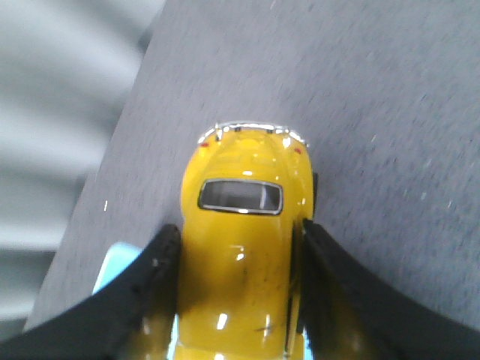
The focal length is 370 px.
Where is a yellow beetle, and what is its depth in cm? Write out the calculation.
Pixel: (247, 187)
Edges: (182, 240), (300, 244)
Size in pixels = sqrt((300 - 182)^2 + (244 - 240)^2) = 118 px
True size ≈ 3.4 cm
Depth = focal length * true size / size in pixels = 370 * 3.4 / 118 = 10.7 cm
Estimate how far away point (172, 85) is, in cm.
44.9
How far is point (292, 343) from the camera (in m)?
0.072
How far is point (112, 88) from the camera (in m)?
0.462
